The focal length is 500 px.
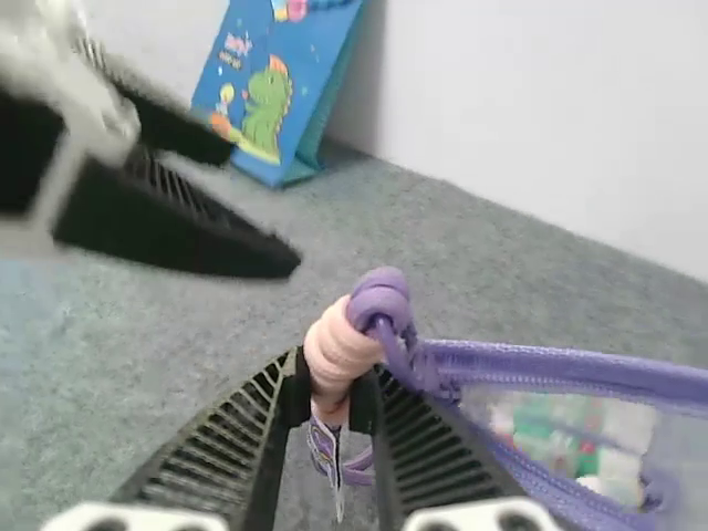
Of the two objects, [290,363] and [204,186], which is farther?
[204,186]

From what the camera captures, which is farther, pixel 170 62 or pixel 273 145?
pixel 170 62

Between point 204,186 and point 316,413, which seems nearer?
point 316,413

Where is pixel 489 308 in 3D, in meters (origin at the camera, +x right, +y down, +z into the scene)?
(0.104, 0.035, 0.414)

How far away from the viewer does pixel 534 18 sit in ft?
1.467

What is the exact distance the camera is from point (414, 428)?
9.8 cm

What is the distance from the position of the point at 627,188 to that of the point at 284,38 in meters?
0.397

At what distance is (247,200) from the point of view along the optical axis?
1.784 ft

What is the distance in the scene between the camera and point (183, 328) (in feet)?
1.268

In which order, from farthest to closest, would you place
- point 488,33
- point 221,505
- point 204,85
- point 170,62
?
point 170,62, point 204,85, point 488,33, point 221,505

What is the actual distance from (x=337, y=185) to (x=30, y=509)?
0.411 m

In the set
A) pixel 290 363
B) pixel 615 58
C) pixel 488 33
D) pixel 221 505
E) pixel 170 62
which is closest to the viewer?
pixel 221 505

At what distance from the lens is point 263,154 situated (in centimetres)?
58.1

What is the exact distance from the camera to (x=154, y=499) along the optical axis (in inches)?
3.03

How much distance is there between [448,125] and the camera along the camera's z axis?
553 millimetres

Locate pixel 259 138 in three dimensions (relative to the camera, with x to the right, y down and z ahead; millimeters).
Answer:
(-124, -149, 586)

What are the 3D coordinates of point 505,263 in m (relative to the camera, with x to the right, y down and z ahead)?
(0.130, -0.002, 0.464)

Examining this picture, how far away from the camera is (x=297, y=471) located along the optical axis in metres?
0.296

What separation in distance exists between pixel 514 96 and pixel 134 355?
0.410 m

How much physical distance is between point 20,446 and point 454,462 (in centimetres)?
32.1

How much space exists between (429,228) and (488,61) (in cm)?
17.3

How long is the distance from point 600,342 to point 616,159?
0.175 meters

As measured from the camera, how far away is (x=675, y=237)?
0.446 m
